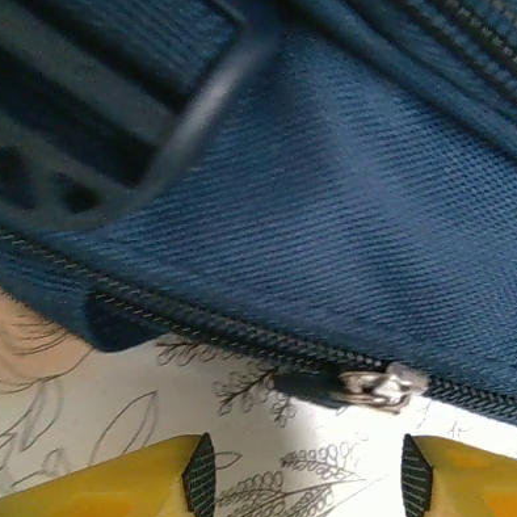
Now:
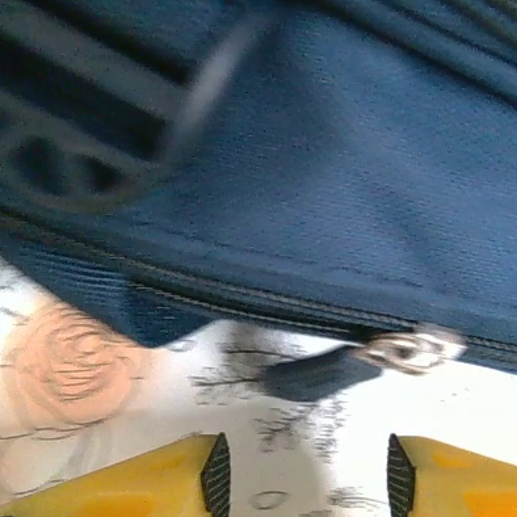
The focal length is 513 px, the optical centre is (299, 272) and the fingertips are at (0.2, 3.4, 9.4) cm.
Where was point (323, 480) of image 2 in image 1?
[276, 444]
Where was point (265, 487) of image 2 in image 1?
[220, 448]
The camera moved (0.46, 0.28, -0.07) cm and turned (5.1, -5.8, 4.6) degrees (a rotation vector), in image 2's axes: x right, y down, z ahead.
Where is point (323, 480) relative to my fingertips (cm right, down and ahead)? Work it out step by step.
Same point in image 1: (276, 444)
Lens distortion: small
Without the rotation = (276, 444) rotated by (-5.1, 5.8, -4.6) degrees = (344, 496)
Parallax in x = 344 - 323 = 21 px
Pixels from centre = 344 - 299 = 45 px
Depth = (focal length * move right - pixels from centre * move ahead) / parallax = (513 * 0.46 - 45 * (-0.07)) / 21 = (235.98 - (-3.15)) / 21 = 239.13 / 21 = 11.4 cm
Right of the camera = (x - centre x) * depth / focal length = (323 - 299) * 11.4 / 513 = 0.5 cm
Down from the camera = (y - centre y) * depth / focal length = (480 - 272) * 11.4 / 513 = 4.6 cm
From the fingertips = (right, down, depth) - fingertips = (0.5, 4.6, 11.4) - (0.2, 3.4, 9.4) = (0.3, 1.2, 2.0) cm
If I closed now, would that point be between the fingertips? no
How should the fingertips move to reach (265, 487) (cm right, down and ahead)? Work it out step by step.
Same point in image 1: (220, 448)
Lens distortion: small
Without the rotation = (220, 448) rotated by (-5.1, 5.8, -4.6) degrees = (287, 503)
Parallax in x = 287 - 265 = 22 px
Pixels from centre = 287 - 299 = -12 px
Depth = (focal length * move right - pixels from centre * move ahead) / parallax = (513 * 0.46 - (-12) * (-0.07)) / 22 = (235.98 - 0.84) / 22 = 235.14 / 22 = 10.7 cm
Right of the camera = (x - centre x) * depth / focal length = (265 - 299) * 10.7 / 513 = -0.7 cm
Down from the camera = (y - centre y) * depth / focal length = (487 - 272) * 10.7 / 513 = 4.5 cm
From the fingertips = (right, down, depth) - fingertips = (-0.7, 4.5, 10.7) - (0.2, 3.4, 9.4) = (-0.9, 1.1, 1.3) cm
If I closed now, would that point be between the fingertips? maybe
